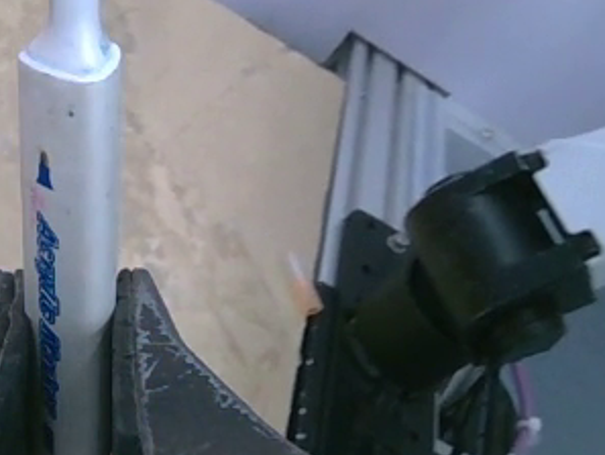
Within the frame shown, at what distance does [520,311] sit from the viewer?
0.445 meters

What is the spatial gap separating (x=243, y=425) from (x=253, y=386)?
0.406 metres

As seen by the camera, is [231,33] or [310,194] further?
[231,33]

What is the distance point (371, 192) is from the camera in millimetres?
638

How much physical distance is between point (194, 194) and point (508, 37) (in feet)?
1.036

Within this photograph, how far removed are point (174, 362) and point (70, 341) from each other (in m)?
0.020

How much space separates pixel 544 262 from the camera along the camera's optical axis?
0.435 metres

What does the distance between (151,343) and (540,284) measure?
35.0cm

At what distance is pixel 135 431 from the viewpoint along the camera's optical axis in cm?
8.0

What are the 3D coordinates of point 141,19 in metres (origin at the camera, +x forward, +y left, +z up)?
(0.609, 0.115, 0.148)

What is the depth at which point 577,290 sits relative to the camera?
0.448 m

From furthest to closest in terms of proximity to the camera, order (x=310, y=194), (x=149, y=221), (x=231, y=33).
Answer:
(x=231, y=33) → (x=310, y=194) → (x=149, y=221)

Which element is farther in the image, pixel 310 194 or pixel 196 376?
pixel 310 194

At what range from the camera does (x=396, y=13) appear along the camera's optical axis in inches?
28.09

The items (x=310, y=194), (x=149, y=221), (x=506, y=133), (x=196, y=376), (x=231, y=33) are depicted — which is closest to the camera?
(x=196, y=376)

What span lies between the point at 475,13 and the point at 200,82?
0.771ft

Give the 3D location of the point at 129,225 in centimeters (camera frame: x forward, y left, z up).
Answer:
(49.5, 10.0, 0.1)

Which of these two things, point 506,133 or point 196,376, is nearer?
point 196,376

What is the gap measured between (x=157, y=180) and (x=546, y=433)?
11.47 inches

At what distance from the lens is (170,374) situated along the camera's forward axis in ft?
0.320

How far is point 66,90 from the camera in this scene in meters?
0.096

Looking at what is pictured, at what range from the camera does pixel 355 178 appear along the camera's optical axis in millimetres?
637

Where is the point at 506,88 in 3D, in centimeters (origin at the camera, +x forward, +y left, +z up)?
(75.3, -16.1, 11.4)
